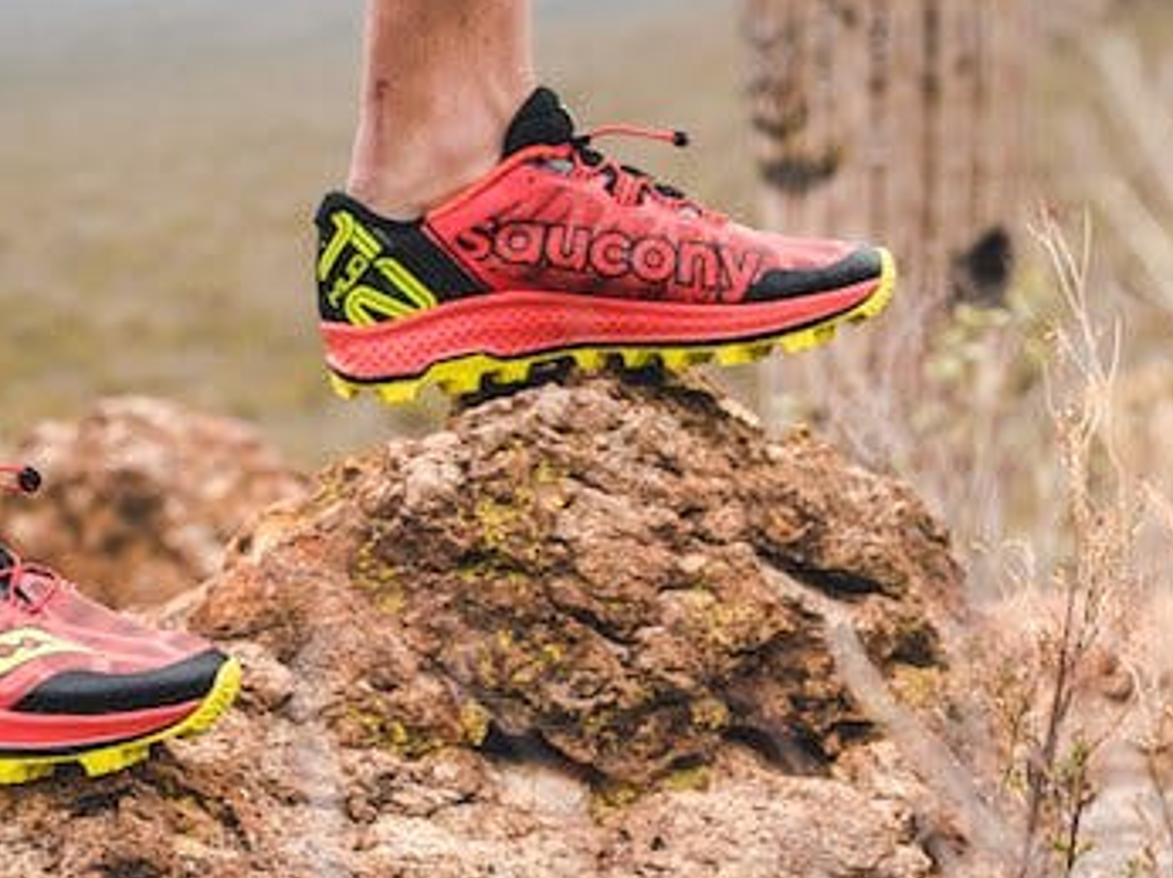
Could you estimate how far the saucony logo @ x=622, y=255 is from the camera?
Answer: 122.0 cm
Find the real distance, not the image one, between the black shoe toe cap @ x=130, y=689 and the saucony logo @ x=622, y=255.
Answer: 35.7 cm
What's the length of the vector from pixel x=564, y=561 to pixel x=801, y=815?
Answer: 17.0 cm
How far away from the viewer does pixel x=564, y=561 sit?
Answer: 119.5 cm
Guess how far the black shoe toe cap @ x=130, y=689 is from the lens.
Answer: 102.2 cm
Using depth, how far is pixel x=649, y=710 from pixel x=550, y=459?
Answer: 13.5 cm
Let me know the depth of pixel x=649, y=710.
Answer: 120.3 cm
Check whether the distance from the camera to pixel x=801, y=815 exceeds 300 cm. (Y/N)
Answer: N
